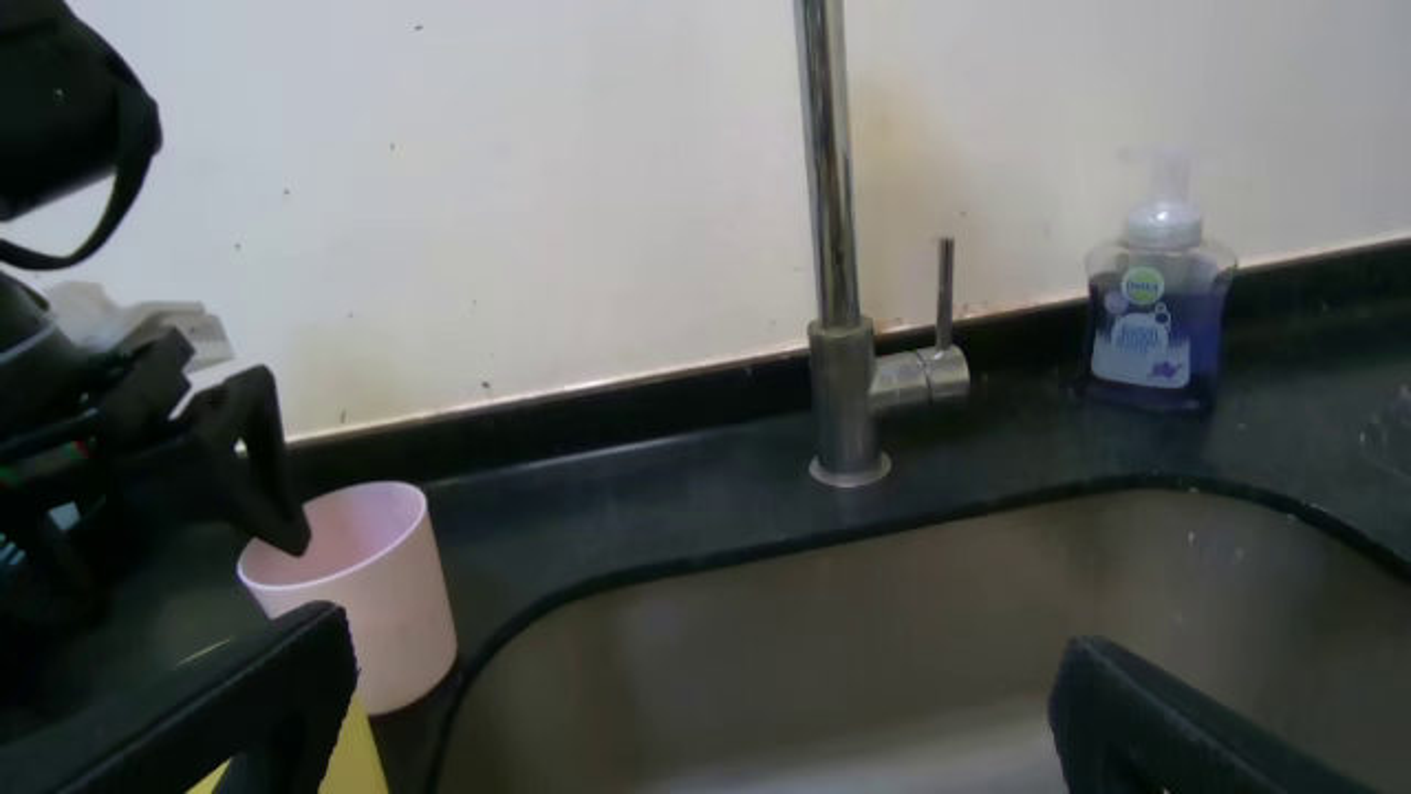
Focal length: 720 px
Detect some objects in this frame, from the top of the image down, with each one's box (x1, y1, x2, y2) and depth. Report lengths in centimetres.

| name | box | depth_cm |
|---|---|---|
| metal faucet | [794, 0, 970, 487] | 42.4 |
| metal sink | [441, 492, 1411, 794] | 41.5 |

